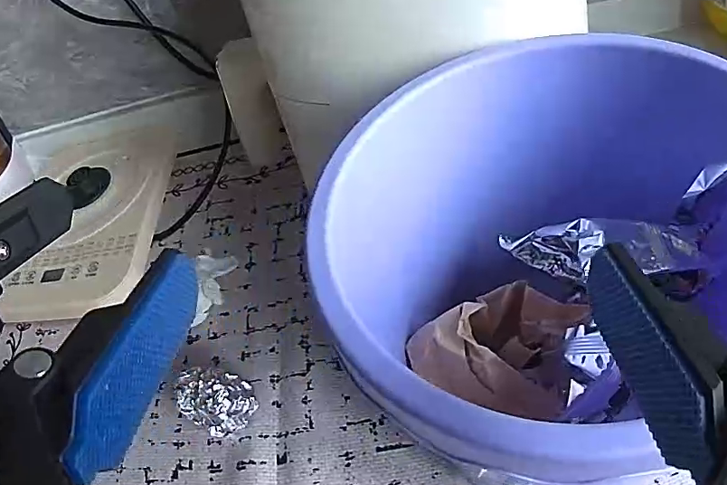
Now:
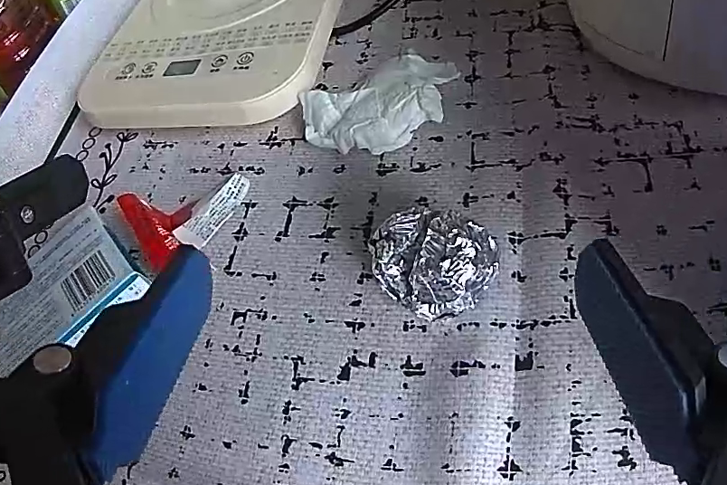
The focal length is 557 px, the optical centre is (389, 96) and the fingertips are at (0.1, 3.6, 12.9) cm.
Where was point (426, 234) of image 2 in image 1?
[217, 381]
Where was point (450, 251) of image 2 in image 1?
[232, 391]
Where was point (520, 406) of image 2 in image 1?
out of view
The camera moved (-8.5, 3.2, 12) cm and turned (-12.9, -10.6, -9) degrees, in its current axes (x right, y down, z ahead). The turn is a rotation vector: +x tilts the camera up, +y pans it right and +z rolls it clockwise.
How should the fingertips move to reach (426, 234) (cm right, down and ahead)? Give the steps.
Match in image 1: (217, 381)
Lens distortion: too large to triangulate
Depth ≈ 19.8 cm
Right of the camera = (x − centre x) × depth ÷ focal length = (426 − 389) × 19.8 ÷ 557 = 1.3 cm
Down from the camera = (y − centre y) × depth ÷ focal length = (234 − 96) × 19.8 ÷ 557 = 4.9 cm
From the fingertips = (right, down, depth) − fingertips = (1.3, 4.9, 19.8) − (0.1, 3.6, 12.9) = (1.2, 1.3, 6.9) cm
Would closing now pinch that exact spot? no
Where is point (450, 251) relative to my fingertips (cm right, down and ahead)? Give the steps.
Match in image 1: (232, 391)
Lens distortion: too large to triangulate
Depth ≈ 19.0 cm
Right of the camera ≈ 2.2 cm
Down from the camera ≈ 5.4 cm
From the fingertips = (right, down, depth) − fingertips = (2.2, 5.4, 19.0) − (0.1, 3.6, 12.9) = (2.1, 1.8, 6.1) cm
Would closing now pinch that exact spot? no
